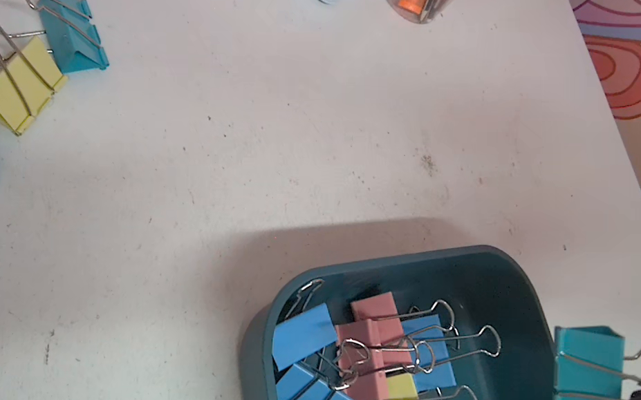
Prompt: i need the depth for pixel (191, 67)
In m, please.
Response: 0.356 m

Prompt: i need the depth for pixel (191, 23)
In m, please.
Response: 0.370 m

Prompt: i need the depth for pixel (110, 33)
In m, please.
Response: 0.327 m

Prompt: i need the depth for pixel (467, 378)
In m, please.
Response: 0.400 m

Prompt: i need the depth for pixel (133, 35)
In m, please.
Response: 0.338 m

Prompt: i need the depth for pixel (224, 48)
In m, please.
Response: 0.379 m

